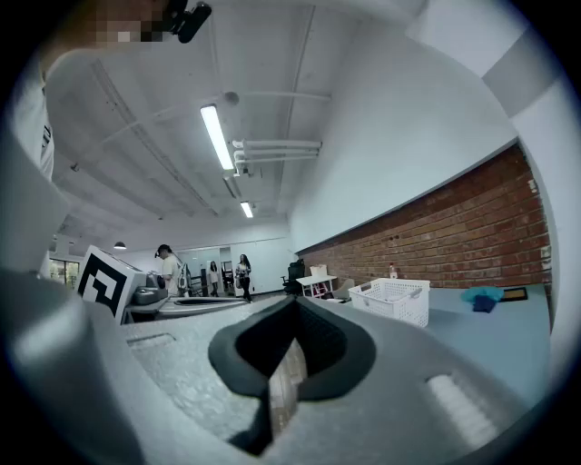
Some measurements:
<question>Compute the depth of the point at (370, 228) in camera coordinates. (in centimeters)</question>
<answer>136.9 cm.</answer>
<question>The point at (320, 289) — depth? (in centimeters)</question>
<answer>224.2 cm.</answer>
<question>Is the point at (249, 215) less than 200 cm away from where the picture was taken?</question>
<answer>No.</answer>
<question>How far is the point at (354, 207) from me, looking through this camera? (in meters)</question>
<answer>1.409 m.</answer>
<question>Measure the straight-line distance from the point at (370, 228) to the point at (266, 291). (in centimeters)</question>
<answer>423.7 cm.</answer>
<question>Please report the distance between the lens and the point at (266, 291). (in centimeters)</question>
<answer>453.0 cm.</answer>
